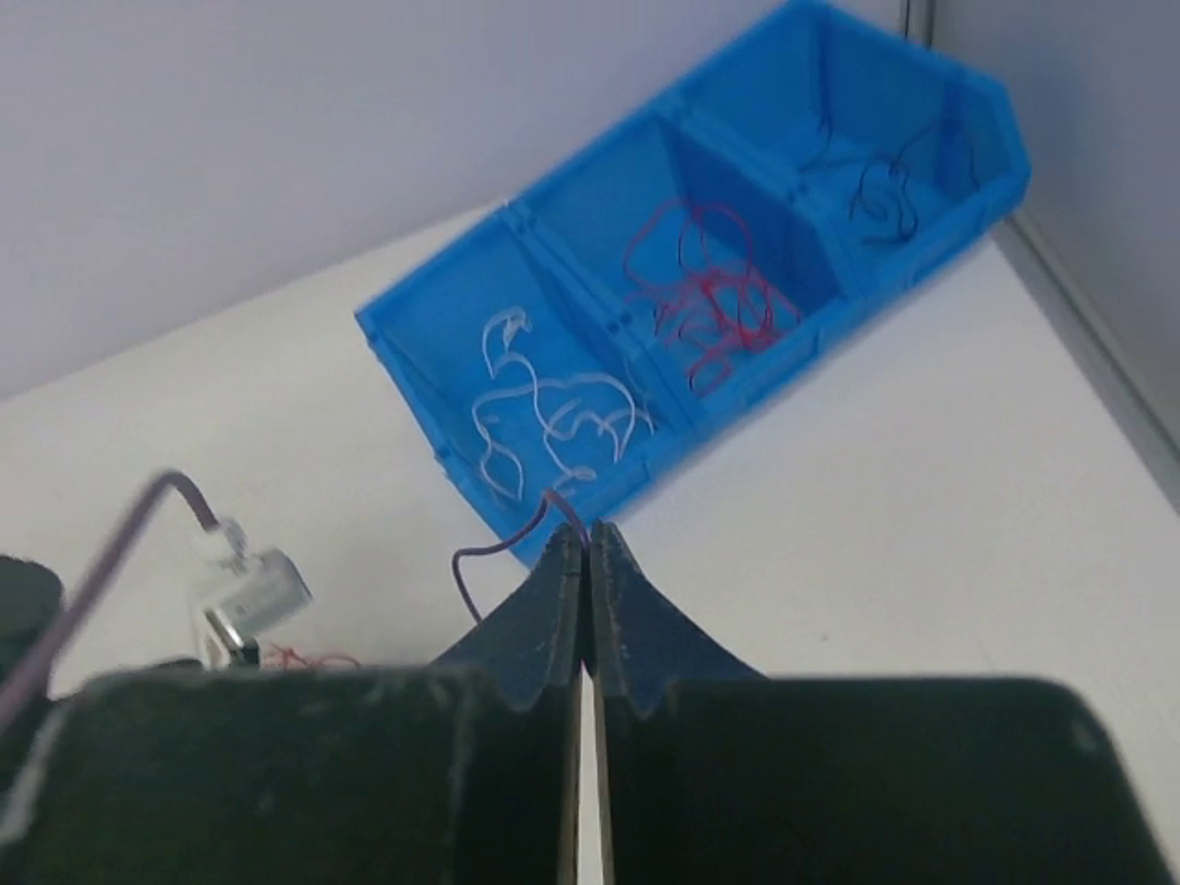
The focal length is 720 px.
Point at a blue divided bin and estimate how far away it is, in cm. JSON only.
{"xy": [830, 157], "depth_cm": 63.8}
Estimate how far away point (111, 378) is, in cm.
81.5
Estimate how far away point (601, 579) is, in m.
0.109
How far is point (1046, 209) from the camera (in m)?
0.566
